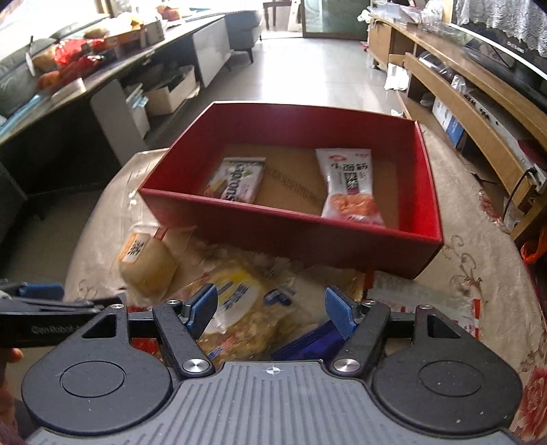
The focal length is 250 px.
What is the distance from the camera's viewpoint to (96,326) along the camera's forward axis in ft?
0.22

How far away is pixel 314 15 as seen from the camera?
70.64 inches

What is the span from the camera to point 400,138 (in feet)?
0.90

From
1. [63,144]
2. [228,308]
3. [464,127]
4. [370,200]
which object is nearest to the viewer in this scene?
[228,308]

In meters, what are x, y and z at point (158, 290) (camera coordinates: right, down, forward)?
(-0.105, 0.054, 0.213)

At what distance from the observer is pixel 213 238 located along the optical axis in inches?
9.87

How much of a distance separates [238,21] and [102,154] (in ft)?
4.29

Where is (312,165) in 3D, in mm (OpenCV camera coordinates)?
(50, -83, 311)

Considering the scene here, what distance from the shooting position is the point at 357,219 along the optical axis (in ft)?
0.75

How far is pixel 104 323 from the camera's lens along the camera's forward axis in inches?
2.77

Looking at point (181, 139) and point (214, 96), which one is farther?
point (214, 96)

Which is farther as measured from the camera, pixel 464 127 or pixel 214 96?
pixel 214 96

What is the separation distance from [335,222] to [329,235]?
0.053ft

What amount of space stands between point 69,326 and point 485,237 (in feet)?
1.29

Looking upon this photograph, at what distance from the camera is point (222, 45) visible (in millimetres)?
1102

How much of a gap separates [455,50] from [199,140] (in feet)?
2.63

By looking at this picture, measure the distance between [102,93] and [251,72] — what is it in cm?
113.5

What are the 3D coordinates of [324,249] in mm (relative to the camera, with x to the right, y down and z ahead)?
(43, 15, 209)

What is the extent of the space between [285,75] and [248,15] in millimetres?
509

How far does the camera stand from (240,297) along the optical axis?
0.604 ft

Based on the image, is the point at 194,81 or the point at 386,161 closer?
the point at 386,161

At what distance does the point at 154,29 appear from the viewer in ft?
1.92

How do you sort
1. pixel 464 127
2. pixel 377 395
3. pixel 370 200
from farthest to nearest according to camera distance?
pixel 464 127 → pixel 370 200 → pixel 377 395
